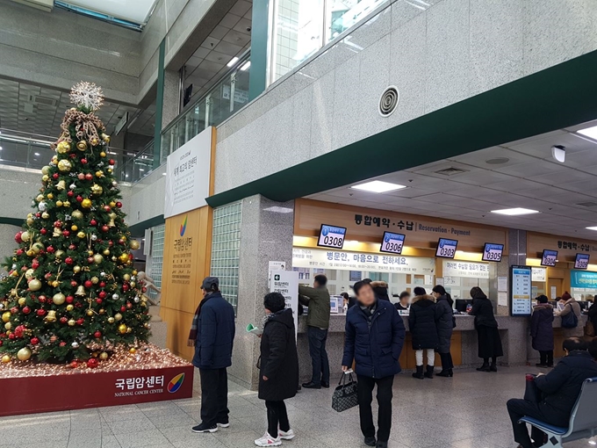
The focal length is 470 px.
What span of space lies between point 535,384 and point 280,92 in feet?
14.1

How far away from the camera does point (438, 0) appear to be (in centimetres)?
365

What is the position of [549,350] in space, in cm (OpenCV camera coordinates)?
(494, 250, 920)

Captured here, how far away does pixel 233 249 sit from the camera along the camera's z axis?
730 cm

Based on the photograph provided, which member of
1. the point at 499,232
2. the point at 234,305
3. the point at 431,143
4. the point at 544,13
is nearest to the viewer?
the point at 544,13

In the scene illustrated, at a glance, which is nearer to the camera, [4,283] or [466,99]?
[466,99]

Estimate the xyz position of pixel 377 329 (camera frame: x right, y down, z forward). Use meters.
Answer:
(0.70, 0.93, 4.11)

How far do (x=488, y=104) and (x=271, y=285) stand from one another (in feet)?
12.8

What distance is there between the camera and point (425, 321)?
7.59 meters

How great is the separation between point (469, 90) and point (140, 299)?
493 centimetres

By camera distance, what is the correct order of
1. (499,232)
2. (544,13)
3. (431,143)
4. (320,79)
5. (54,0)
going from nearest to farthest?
(544,13)
(431,143)
(320,79)
(499,232)
(54,0)

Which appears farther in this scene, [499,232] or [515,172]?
[499,232]

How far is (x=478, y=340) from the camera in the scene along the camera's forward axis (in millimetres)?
8953

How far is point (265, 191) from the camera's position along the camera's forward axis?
6578mm

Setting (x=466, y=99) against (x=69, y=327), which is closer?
(x=466, y=99)

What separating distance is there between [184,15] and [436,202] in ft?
26.1

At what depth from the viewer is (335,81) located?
4887mm

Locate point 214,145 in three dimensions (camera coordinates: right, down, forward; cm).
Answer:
(-143, -134, 793)

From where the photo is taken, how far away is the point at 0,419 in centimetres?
471

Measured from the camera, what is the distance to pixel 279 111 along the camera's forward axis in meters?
5.98

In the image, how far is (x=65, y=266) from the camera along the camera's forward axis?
18.6 feet

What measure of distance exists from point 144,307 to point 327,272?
12.2 feet

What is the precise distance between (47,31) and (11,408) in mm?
12857
